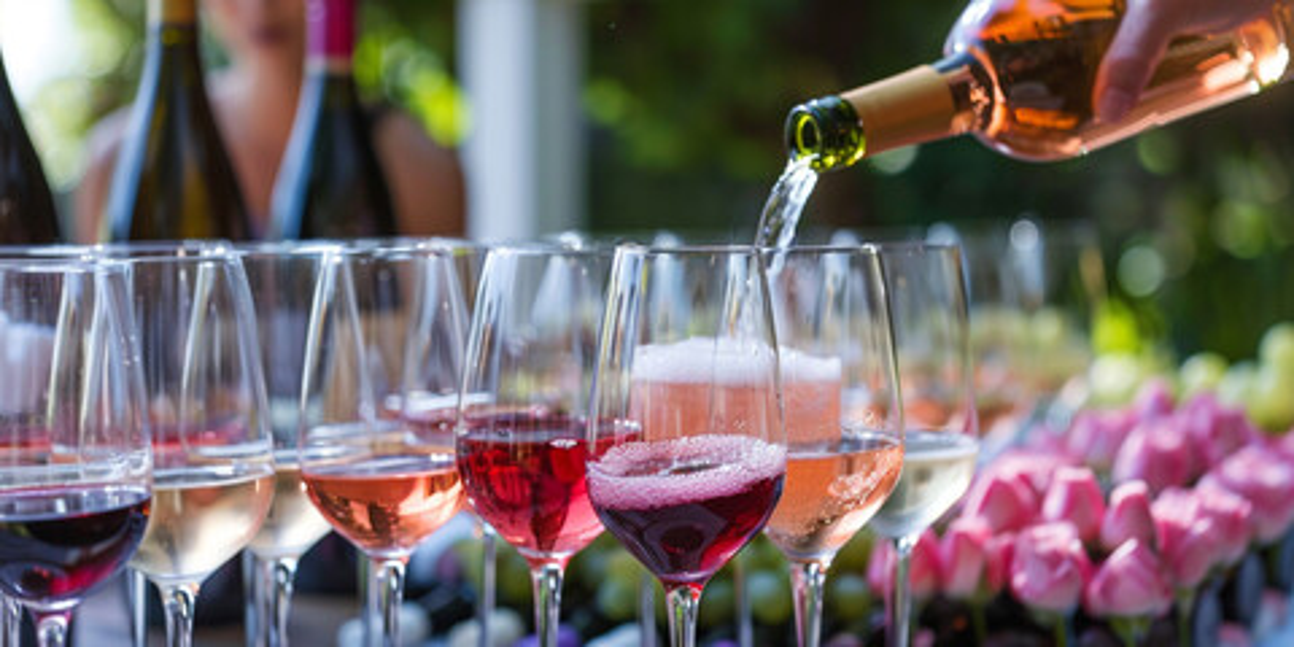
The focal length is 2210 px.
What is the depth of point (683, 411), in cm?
89.1
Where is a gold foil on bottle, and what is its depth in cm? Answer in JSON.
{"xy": [904, 109], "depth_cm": 102.1}
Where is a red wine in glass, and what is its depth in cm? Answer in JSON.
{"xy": [688, 500], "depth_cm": 89.7}
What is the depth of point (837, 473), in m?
0.953
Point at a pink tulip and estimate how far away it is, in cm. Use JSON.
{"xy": [1187, 537], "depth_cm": 113.9}
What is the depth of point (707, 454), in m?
0.894
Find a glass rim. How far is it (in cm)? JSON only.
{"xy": [691, 249], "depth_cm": 89.5}
